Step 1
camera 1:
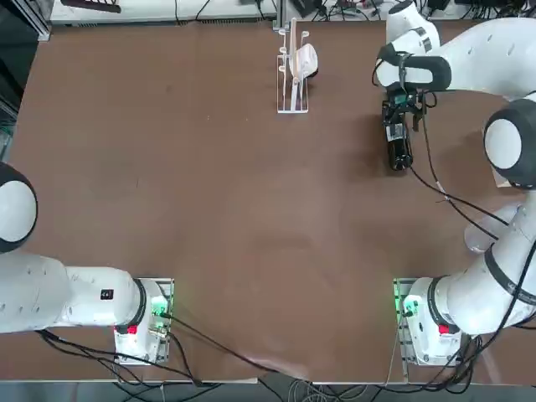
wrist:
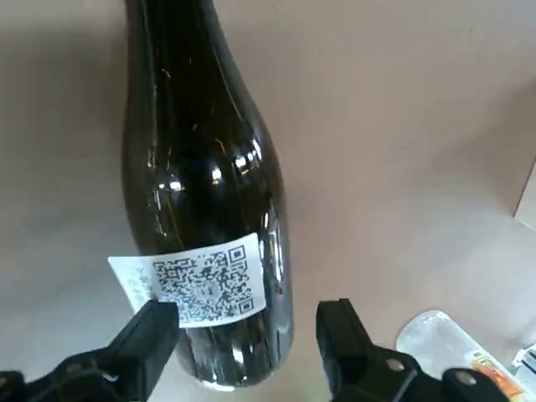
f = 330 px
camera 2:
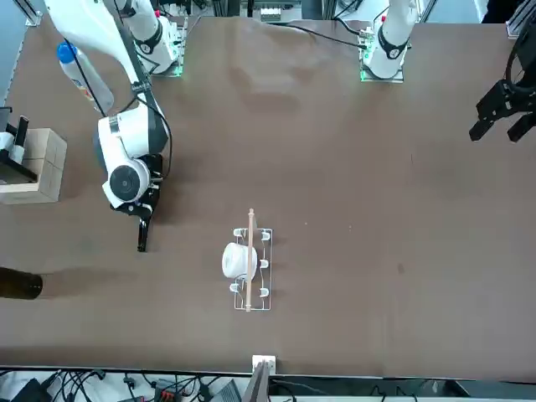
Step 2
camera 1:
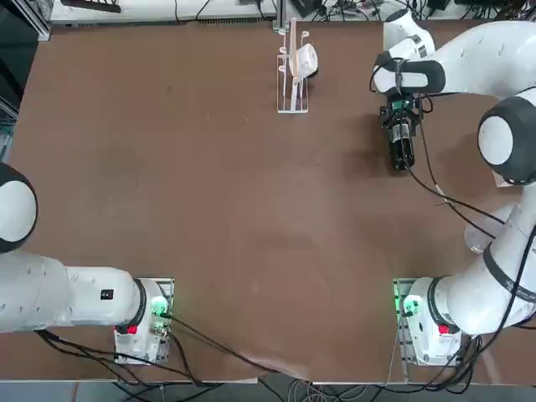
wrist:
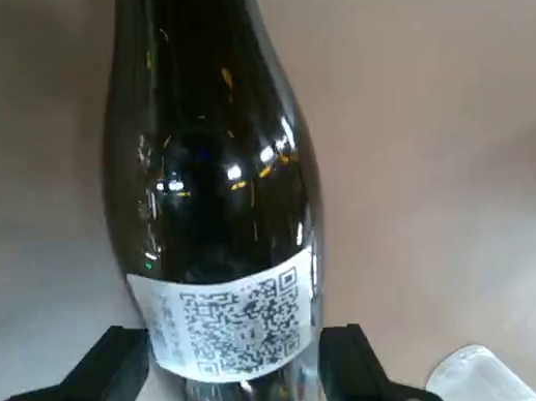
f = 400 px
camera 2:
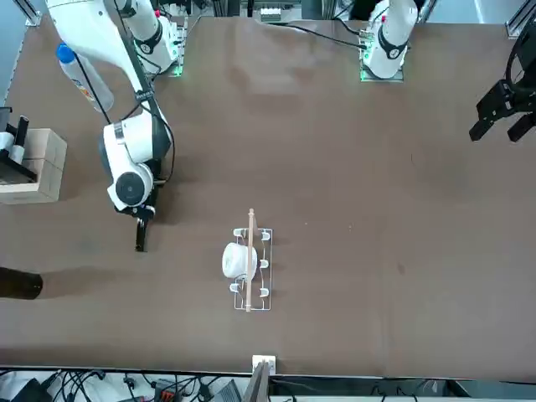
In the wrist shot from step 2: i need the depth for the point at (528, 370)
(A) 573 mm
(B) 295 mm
(A)
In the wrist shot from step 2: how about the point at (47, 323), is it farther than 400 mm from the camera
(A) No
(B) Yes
(A)
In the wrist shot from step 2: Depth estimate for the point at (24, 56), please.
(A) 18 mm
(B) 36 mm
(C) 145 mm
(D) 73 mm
(C)
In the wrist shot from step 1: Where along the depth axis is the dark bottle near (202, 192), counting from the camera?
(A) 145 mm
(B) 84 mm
(A)
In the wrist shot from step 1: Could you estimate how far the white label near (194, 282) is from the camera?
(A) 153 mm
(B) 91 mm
(A)
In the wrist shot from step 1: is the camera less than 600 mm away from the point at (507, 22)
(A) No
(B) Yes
(B)
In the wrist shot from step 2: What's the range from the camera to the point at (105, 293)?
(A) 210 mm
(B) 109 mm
(A)
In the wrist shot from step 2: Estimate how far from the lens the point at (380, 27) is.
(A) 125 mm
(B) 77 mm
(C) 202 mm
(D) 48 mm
(C)
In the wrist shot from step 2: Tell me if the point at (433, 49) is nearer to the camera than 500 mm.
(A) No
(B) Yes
(B)
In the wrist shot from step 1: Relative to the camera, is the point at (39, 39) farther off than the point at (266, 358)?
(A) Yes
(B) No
(B)
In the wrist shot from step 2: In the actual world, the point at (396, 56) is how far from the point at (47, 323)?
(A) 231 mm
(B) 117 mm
(A)
